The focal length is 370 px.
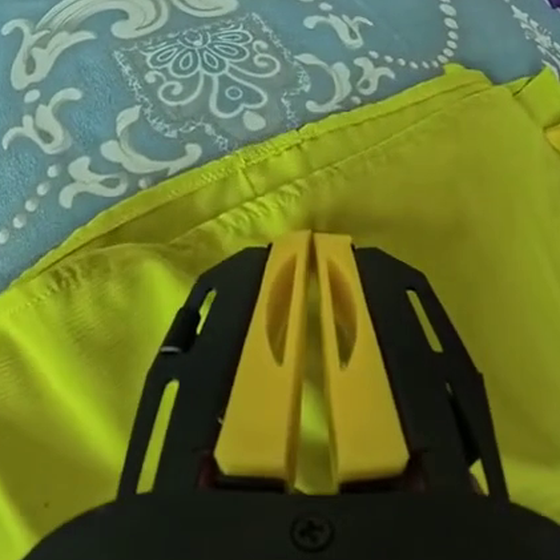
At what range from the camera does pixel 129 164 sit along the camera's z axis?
311 mm

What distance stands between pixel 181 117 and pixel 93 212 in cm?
12.1

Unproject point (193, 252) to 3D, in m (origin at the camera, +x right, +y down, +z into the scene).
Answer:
(-0.068, -0.022, 0.289)

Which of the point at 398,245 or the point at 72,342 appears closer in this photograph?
the point at 72,342

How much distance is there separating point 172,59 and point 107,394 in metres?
0.325

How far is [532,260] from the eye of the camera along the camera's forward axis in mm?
330

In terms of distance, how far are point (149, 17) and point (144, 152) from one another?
184 millimetres

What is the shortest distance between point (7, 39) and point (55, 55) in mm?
78

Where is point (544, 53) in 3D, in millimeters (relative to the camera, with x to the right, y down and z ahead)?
(475, -403, 485)

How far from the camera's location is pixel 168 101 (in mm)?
331

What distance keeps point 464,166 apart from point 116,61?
378mm

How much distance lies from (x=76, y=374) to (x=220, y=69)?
12.43 inches

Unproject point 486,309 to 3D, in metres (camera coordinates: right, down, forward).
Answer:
(0.191, 0.030, 0.315)

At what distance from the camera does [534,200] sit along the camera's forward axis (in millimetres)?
342

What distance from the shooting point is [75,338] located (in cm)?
24.6

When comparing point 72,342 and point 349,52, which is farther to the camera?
point 349,52

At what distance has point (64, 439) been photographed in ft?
0.747

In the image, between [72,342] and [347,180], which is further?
[347,180]

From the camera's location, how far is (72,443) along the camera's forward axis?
229 millimetres

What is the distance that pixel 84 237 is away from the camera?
0.280m

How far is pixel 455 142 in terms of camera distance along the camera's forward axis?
1.109 feet
